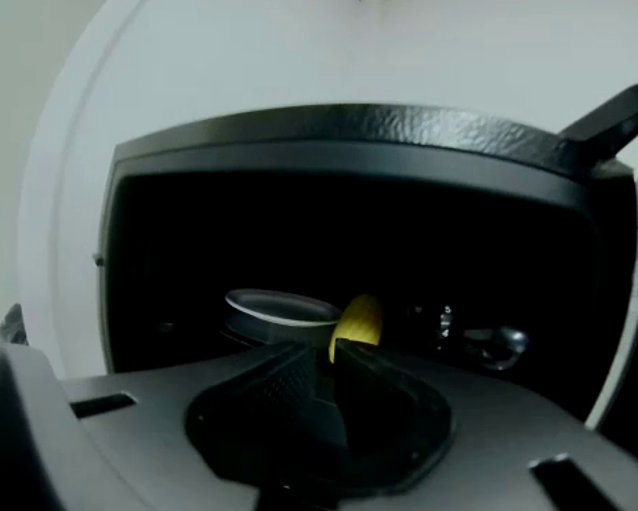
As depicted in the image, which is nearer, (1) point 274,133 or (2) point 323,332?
(1) point 274,133

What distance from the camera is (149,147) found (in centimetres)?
12.0

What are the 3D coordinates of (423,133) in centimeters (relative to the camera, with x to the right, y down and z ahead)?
(4.2, -4.9, 7.0)

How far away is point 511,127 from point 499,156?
0.051 feet

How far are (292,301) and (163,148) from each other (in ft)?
0.870

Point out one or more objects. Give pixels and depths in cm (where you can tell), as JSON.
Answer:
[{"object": "white-rimmed dish", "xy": [282, 310], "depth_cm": 30.2}, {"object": "yellow corn", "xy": [358, 321]}]

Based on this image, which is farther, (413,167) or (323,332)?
(323,332)

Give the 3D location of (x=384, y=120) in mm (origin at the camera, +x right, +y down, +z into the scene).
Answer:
(27, -55, 73)

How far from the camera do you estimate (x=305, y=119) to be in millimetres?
83

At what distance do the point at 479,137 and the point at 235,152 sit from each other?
114mm

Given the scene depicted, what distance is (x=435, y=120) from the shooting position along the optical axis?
67mm

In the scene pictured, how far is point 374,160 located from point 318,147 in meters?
0.025

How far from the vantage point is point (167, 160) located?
114 mm

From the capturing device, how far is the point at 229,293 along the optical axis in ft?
0.982

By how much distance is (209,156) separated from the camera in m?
0.103

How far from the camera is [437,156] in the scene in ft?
0.229

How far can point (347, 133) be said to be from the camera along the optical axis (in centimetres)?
7.9
